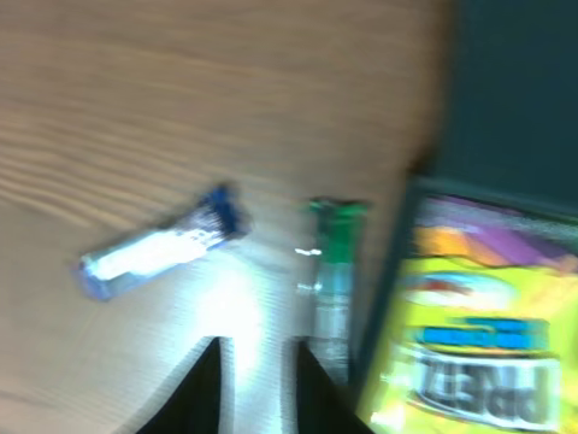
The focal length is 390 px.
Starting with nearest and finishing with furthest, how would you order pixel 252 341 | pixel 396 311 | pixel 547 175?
pixel 547 175, pixel 396 311, pixel 252 341

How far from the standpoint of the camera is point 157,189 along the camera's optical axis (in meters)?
0.292

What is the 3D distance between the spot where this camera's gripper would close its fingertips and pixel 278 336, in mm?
213

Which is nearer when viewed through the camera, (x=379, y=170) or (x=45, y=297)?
(x=379, y=170)

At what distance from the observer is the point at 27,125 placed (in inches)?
11.72

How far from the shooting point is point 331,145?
0.269 m

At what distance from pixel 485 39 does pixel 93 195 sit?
28.2cm

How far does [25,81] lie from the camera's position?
29.1 centimetres

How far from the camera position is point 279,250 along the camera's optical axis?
287 mm

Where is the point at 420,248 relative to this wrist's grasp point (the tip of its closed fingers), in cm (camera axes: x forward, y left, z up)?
(10.7, -7.5, 1.8)

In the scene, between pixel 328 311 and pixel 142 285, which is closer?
pixel 328 311

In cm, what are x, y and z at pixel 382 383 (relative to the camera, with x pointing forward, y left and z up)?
(21.6, -5.0, -9.0)

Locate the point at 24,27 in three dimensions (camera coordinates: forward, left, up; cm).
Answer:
(28.3, 20.5, 14.7)

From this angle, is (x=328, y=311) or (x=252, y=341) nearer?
(x=328, y=311)

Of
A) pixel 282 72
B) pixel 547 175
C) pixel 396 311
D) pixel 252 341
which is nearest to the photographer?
pixel 547 175

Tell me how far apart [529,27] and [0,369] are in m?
0.485

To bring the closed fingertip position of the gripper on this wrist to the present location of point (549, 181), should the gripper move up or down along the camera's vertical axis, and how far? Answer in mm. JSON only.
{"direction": "up", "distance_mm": 50}

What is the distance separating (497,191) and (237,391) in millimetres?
242

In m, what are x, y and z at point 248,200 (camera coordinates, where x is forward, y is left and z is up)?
(0.284, 0.030, 0.012)

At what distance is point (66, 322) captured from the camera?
12.86 inches

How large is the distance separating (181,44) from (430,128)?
17.9 cm

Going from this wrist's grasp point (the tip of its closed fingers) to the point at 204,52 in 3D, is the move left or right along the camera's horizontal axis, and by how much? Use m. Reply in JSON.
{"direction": "left", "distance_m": 0.050}

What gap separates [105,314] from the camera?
0.319 meters

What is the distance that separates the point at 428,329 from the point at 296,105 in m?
0.161

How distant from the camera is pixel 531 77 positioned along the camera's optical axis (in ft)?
0.648

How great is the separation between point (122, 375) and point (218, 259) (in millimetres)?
144

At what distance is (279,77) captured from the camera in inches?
10.44
